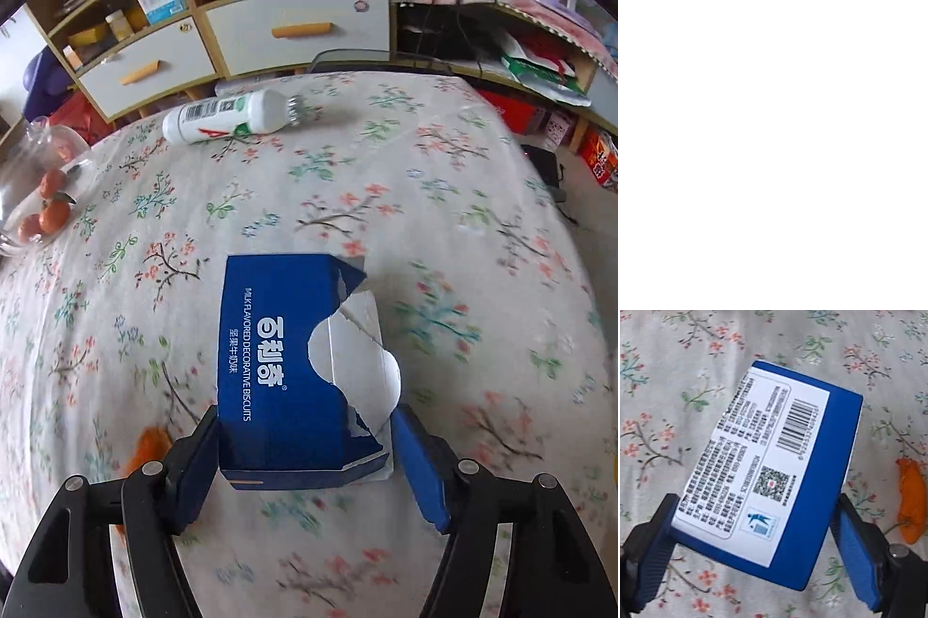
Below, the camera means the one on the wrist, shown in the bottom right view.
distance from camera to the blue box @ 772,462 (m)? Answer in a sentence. Measured from the camera, the blue box @ 772,462 is 0.102 meters away.
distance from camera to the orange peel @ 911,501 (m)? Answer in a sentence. Measured from the camera, the orange peel @ 911,501 is 0.175 meters away.
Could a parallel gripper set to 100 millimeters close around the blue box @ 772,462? Yes
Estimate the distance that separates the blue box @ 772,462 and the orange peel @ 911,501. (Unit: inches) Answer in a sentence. A string stretched from the blue box @ 772,462 to the orange peel @ 911,501 would measure 5.5 inches.
